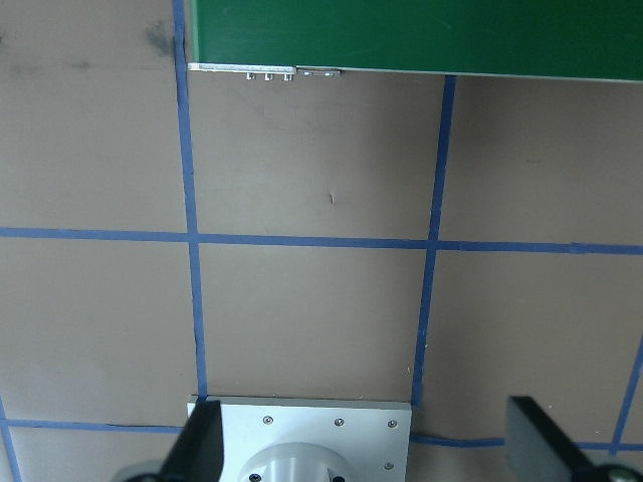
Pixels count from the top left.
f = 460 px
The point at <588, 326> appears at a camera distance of 49 cm.
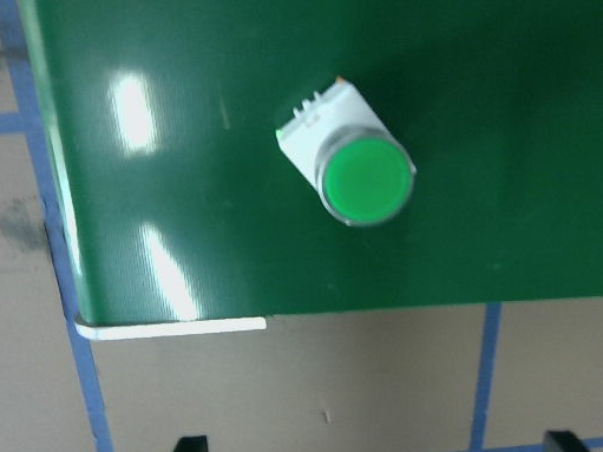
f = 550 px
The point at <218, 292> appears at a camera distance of 23 cm.
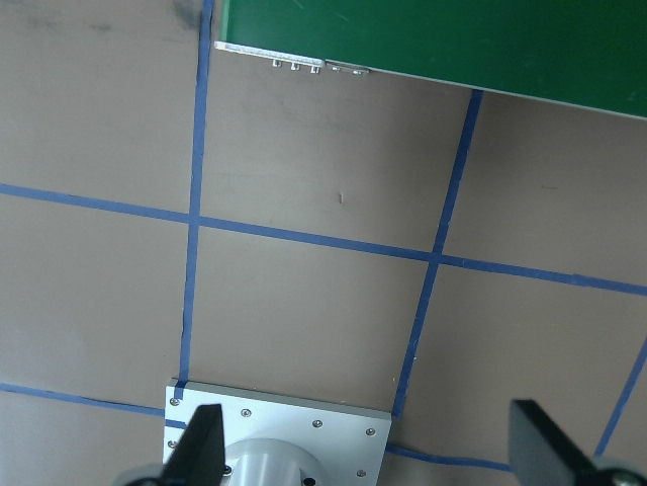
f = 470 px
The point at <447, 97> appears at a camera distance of 41 cm.
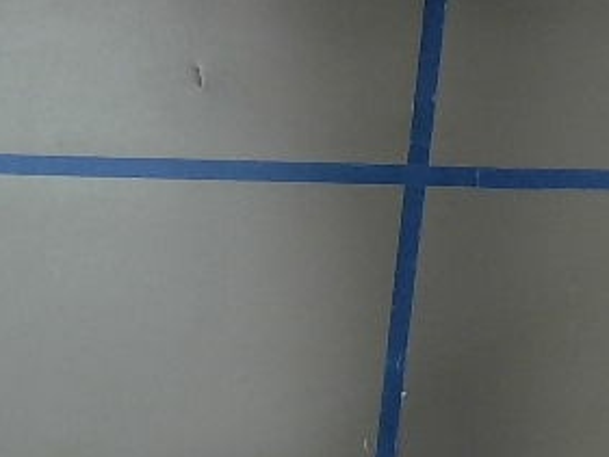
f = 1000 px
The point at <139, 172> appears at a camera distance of 46 cm.
